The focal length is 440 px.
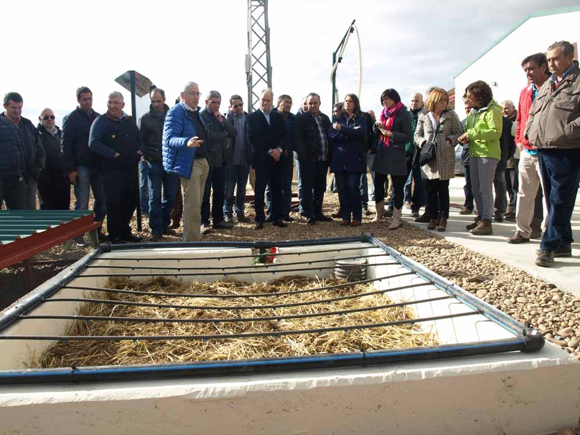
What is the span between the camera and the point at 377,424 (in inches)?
66.6

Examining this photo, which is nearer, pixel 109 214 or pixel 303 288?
pixel 303 288

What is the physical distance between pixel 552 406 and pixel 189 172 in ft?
13.3

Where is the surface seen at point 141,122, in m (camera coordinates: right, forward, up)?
(-2.03, 6.02, 1.30)

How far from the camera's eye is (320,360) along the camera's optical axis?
67.7 inches

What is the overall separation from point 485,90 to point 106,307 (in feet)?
15.5

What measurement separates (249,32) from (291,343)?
14973mm

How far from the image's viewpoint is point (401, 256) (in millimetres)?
3408

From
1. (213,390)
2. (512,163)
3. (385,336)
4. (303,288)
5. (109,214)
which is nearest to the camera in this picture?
(213,390)

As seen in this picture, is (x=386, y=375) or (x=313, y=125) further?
(x=313, y=125)

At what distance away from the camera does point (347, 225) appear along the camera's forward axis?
6625 mm

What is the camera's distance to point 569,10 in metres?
15.2

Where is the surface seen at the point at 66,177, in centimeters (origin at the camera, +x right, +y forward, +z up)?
(-321, 633, 58)

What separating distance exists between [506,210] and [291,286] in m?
5.15

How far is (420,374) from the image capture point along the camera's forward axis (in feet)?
5.55

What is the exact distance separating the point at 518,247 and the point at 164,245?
3.70 meters

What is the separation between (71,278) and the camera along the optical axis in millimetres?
3008

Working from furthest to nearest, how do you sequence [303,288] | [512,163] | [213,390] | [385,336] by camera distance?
[512,163] > [303,288] > [385,336] > [213,390]

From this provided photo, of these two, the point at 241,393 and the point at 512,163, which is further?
the point at 512,163

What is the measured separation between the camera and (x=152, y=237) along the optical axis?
19.0 feet

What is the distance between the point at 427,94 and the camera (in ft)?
21.1

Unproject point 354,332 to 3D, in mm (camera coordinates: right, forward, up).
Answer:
(398, 2711, -706)

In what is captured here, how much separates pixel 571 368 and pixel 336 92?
10139mm
